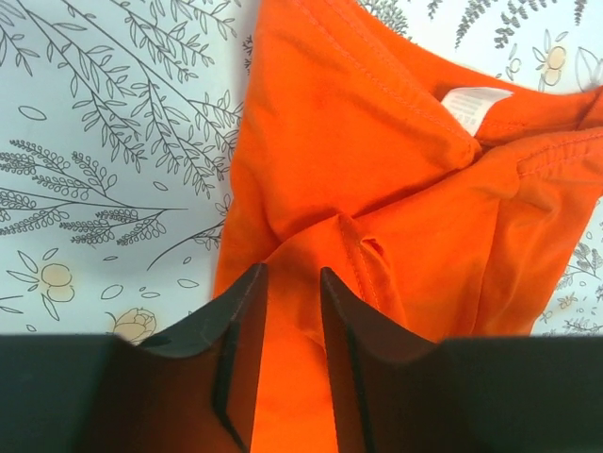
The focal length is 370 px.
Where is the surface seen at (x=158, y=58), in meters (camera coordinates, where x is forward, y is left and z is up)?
(0.128, 0.047, 0.060)

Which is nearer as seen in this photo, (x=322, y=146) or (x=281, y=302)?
(x=322, y=146)

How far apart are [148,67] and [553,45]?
0.598 ft

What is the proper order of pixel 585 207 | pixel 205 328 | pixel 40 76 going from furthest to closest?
1. pixel 585 207
2. pixel 40 76
3. pixel 205 328

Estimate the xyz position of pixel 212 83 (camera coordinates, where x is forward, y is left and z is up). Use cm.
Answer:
(13.6, 3.0, 5.4)

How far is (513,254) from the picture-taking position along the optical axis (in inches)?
7.43

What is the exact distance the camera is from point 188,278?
0.161 metres

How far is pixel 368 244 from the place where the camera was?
0.162 m

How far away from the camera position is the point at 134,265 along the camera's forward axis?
0.152 metres

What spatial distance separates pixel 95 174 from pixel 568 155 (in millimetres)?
204

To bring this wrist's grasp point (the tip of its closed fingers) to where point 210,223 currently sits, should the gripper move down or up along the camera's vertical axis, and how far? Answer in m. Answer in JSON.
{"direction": "up", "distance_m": 0.021}

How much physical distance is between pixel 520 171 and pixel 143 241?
166 millimetres

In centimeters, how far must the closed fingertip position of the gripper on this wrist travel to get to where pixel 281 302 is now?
2.7

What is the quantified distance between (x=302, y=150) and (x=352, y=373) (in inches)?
3.96

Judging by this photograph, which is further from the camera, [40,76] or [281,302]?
[281,302]

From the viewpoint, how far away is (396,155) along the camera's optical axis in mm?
156

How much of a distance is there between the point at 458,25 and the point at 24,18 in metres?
0.161

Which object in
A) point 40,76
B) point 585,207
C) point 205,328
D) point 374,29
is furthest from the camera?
point 585,207

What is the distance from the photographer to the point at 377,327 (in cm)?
8.4

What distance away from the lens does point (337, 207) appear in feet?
0.526

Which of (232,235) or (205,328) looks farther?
(232,235)

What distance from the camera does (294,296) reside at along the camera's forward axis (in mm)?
170

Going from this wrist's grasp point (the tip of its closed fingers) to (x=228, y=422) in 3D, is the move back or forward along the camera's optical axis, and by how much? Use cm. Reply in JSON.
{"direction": "back", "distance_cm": 7.9}

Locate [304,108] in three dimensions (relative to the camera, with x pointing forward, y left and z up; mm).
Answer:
(139, -4, 46)

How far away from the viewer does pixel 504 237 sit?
185 millimetres

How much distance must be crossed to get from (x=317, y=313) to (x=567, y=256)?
14.6 centimetres

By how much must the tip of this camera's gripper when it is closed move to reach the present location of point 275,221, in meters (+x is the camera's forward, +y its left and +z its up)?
(0.004, 0.006, 0.022)
